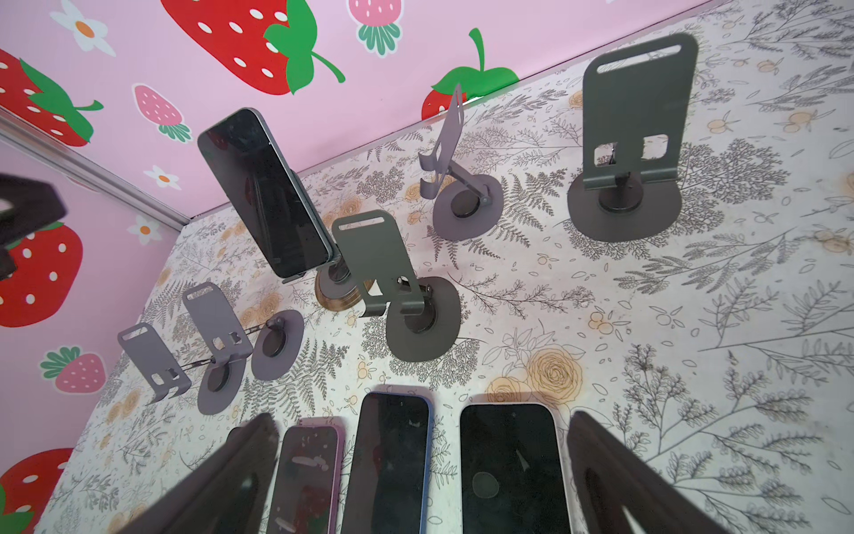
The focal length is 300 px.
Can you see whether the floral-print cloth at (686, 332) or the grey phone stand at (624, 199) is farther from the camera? The grey phone stand is farther.
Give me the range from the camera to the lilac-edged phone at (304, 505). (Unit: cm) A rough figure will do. It's 26 cm away.
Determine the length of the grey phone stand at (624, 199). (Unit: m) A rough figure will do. Maybe 0.13 m.
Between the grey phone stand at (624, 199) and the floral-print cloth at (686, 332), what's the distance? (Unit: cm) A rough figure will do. Close to 11 cm.
